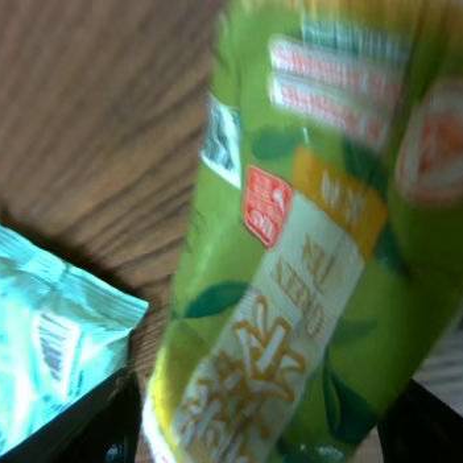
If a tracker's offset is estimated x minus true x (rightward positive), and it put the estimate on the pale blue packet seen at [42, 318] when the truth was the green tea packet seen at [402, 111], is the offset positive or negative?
negative
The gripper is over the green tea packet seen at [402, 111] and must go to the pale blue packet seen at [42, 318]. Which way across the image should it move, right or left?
left
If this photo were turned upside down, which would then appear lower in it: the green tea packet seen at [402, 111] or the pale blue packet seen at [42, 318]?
the green tea packet
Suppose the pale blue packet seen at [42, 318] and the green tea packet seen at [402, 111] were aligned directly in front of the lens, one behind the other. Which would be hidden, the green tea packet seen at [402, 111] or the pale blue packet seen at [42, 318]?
the pale blue packet
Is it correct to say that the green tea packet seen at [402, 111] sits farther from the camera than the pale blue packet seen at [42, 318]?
no
